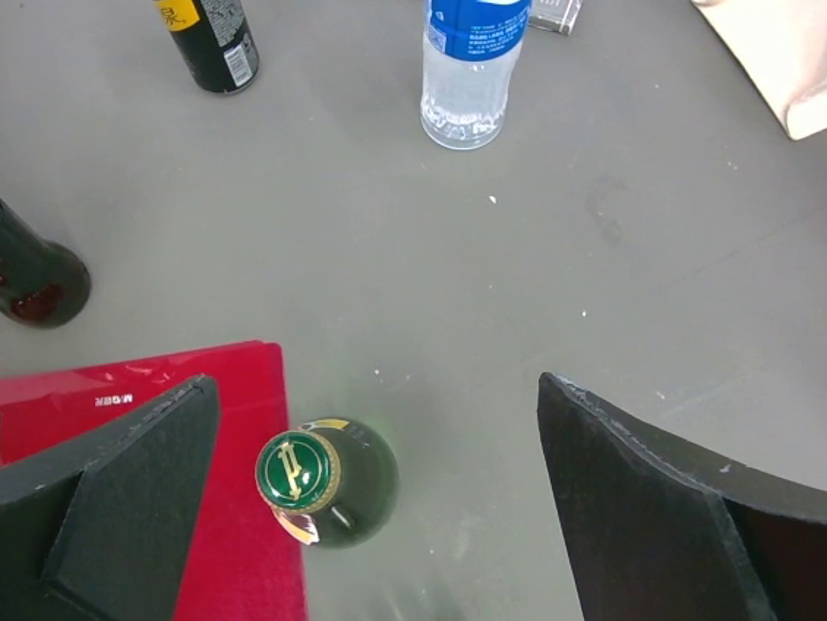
I'm aiming for the red booklet at (242,598): left or right from here? Use a full sentence. -> Relative to the end effector, the red booklet at (242,598) falls on the left.
Would the hand remain short of the red booklet at (242,598) following a 0.02 m forward move along its axis? Reply YES or NO. -> NO
For the green bottle at (327,473), what's the left/right correction for the gripper? Use a full sentence. -> The side-to-side move that centers the gripper on the green bottle at (327,473) is 0.016 m left.
